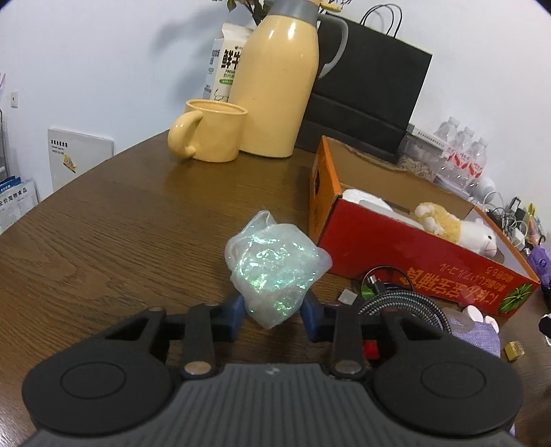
Measured from the camera, is the spot at pixel (427, 302) farther than the spot at pixel (157, 154)?
(A) No
(B) Yes
A

Quick one: depth of the spot at pixel (482, 157)?
(A) 254.2 centimeters
(B) 117.4 centimeters
(C) 54.2 centimeters
C

Can you tell me which is farther away, the spot at pixel (295, 150) or the spot at pixel (457, 291)?
(A) the spot at pixel (295, 150)
(B) the spot at pixel (457, 291)
A

Depth of the spot at pixel (96, 195) from the viewer?
(A) 22.4 centimeters
(B) 9.2 centimeters
(C) 14.3 centimeters
(D) 34.9 centimeters
A

For the log: distance between the spot at pixel (489, 233) and the spot at pixel (96, 195)?
(A) 72.6 centimeters
(B) 31.0 centimeters
(C) 47.5 centimeters
C

Camera-to-spot at pixel (489, 233) range?
(A) 52.4 centimeters
(B) 25.2 centimeters
B

